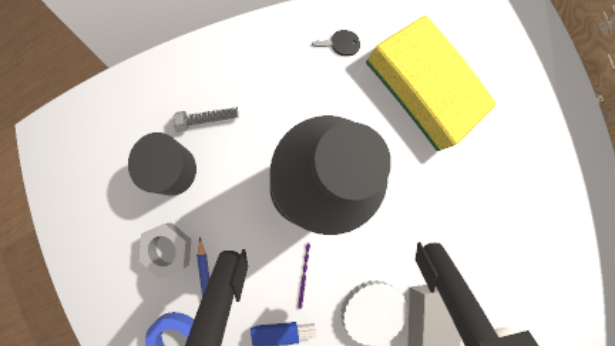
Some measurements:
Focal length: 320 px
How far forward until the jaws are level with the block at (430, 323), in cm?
4.0 centimetres.
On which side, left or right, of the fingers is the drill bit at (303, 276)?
Left.
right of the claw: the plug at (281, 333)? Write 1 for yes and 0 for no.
0
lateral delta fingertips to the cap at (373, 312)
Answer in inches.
1.6 inches right.
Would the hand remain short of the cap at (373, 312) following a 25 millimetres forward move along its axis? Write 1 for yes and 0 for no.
1
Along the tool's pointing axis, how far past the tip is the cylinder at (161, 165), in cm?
6.4 centimetres.
